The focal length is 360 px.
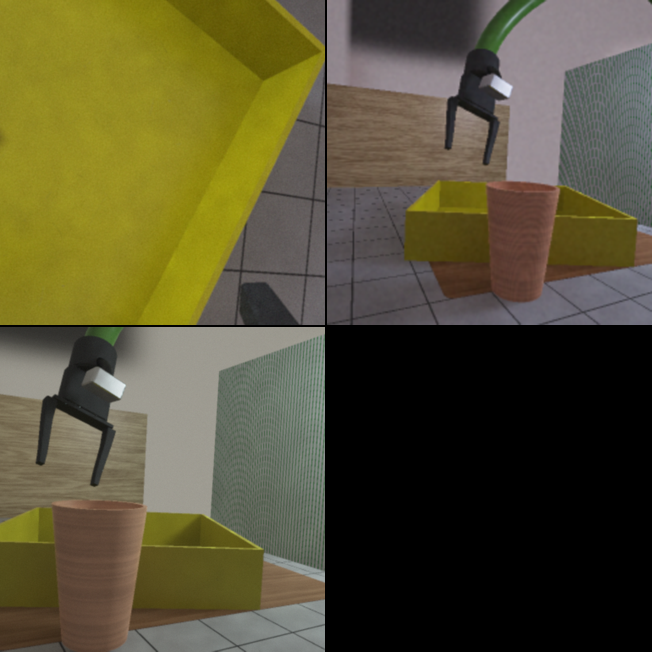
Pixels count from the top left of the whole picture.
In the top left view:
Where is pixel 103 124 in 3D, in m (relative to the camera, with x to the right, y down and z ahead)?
(-0.037, -0.024, 0.228)

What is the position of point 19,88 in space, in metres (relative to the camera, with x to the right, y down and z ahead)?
(-0.082, -0.042, 0.212)

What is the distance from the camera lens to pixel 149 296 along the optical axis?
0.744ft

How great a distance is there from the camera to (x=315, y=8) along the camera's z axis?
302 millimetres

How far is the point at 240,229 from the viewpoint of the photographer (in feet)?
0.627

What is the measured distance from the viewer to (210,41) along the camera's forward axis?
261 millimetres

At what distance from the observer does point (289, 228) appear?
0.900 ft

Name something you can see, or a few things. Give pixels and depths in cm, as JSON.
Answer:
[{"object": "bin", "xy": [82, 168], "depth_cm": 22.0}]

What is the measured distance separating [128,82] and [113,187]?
68 mm

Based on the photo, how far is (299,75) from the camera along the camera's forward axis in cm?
22.9

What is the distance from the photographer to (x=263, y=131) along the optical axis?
0.744 ft

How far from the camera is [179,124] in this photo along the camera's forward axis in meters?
0.246

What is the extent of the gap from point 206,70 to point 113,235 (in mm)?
130
